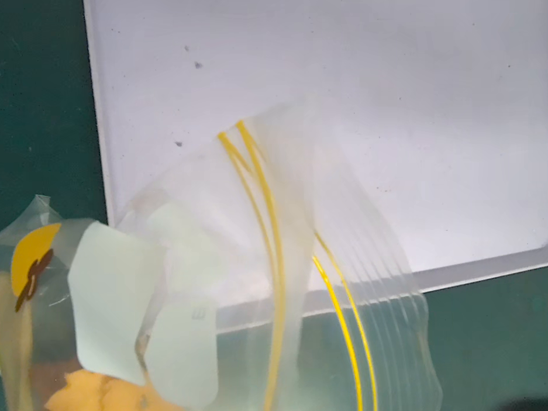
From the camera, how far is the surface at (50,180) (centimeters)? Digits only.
21.1

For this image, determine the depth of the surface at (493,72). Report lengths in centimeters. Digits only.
32.6

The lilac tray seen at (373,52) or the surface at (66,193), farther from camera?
lilac tray seen at (373,52)

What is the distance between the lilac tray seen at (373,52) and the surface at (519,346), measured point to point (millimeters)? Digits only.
264

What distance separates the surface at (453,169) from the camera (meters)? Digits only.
0.312

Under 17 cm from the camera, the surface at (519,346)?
No

